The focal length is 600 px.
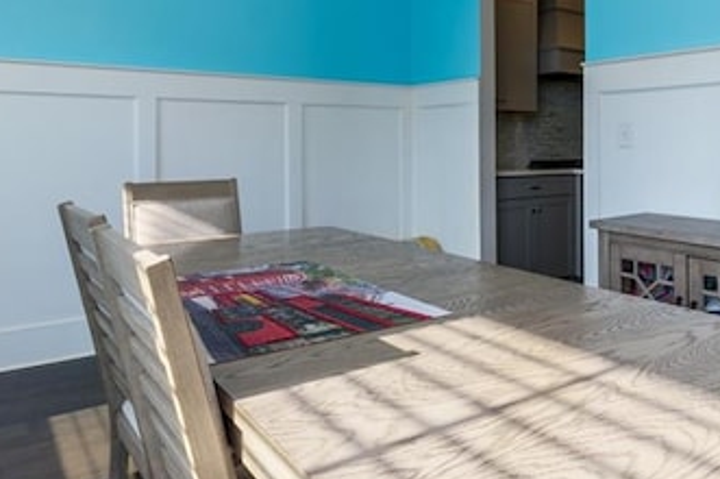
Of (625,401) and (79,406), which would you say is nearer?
(625,401)

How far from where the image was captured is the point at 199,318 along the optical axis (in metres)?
1.32

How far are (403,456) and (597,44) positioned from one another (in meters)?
2.71

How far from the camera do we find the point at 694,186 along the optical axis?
246 cm

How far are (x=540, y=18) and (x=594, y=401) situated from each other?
14.6 ft

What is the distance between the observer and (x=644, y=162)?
267 centimetres

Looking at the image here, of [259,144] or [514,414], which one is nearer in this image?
[514,414]

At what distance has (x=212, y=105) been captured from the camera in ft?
11.5

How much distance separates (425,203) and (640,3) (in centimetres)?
197

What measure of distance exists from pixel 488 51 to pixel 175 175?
1975mm

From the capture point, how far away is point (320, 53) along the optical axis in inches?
149

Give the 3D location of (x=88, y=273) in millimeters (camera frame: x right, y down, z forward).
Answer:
(-572, 62, 1382)

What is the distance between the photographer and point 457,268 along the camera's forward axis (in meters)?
1.67

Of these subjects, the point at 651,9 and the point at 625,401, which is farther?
the point at 651,9

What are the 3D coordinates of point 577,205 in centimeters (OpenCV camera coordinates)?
(171, -27, 450)

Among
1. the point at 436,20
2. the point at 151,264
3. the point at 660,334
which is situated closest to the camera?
the point at 151,264

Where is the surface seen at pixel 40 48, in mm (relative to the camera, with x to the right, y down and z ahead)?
(-1559, -957, 3072)

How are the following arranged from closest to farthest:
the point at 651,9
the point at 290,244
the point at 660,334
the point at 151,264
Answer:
the point at 151,264 → the point at 660,334 → the point at 290,244 → the point at 651,9

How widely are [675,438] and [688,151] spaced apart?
216 cm

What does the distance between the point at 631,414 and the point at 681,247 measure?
60.1 inches

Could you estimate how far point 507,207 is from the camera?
4046 millimetres

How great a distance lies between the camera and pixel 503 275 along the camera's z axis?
61.9 inches

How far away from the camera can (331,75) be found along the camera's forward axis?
12.6ft
